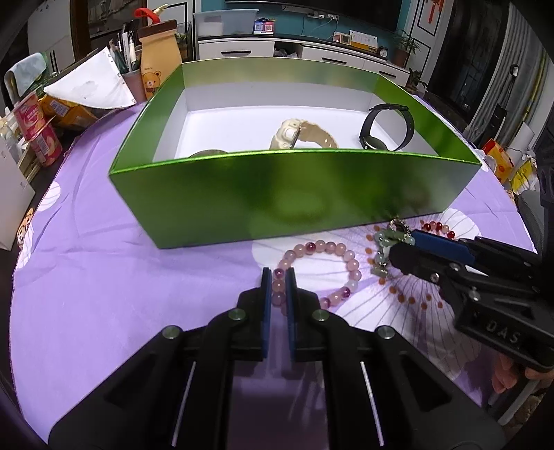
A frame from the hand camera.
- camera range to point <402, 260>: 11.9 centimetres
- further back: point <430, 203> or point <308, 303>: Point <430, 203>
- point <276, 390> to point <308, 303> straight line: 5.9 centimetres
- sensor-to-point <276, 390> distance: 9.0 centimetres
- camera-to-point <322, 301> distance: 12.2 centimetres
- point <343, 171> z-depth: 10.3 centimetres
